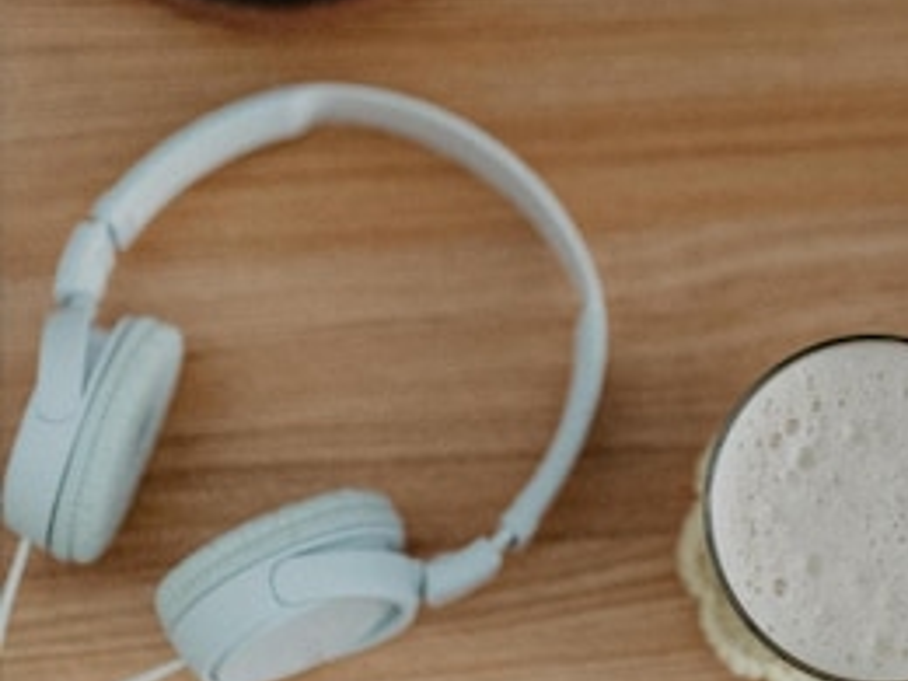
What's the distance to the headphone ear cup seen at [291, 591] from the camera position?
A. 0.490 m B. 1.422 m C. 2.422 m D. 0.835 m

D

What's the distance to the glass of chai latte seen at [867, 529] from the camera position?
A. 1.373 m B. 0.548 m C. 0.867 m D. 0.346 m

C

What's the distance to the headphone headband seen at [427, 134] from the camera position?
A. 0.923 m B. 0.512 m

A

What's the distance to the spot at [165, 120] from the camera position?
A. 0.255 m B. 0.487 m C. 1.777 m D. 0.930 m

D

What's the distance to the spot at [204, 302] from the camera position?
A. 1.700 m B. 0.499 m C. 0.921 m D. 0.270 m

C

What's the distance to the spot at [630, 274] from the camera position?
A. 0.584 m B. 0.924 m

B

